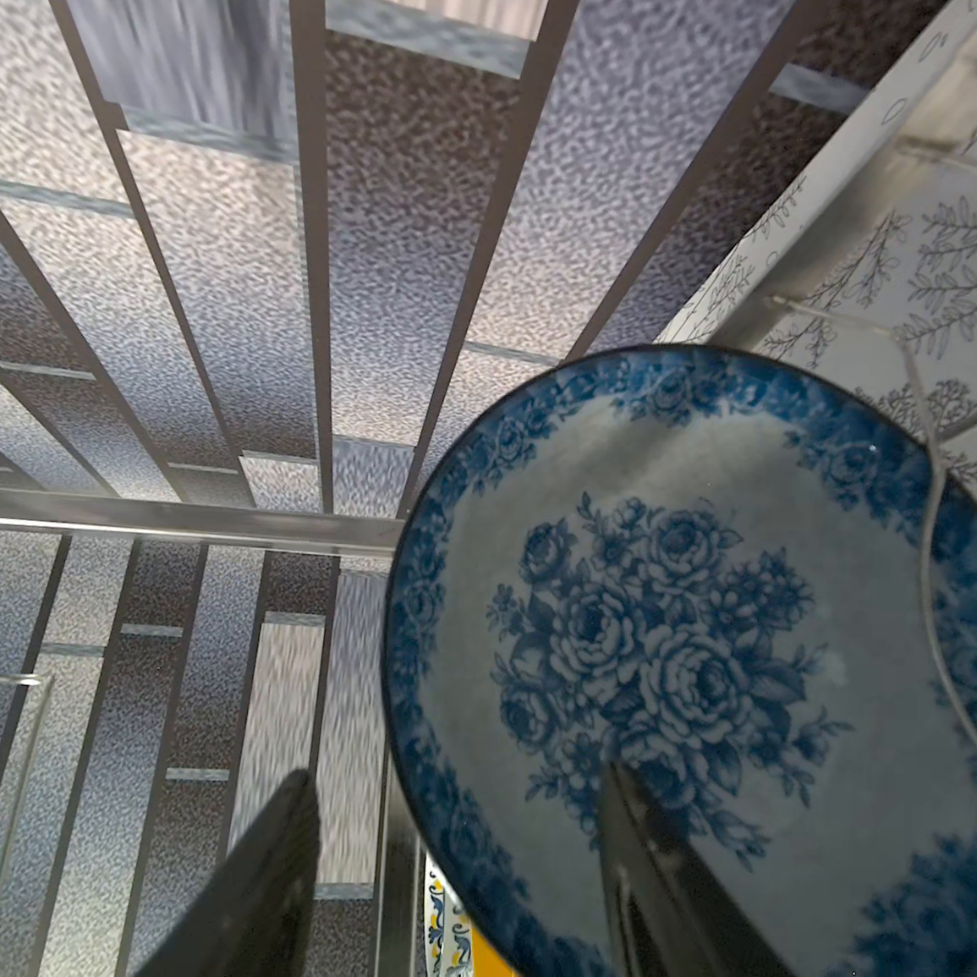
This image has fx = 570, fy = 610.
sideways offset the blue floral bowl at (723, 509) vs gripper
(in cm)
6.4cm right.
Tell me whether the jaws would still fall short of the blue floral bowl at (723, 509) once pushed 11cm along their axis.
No.
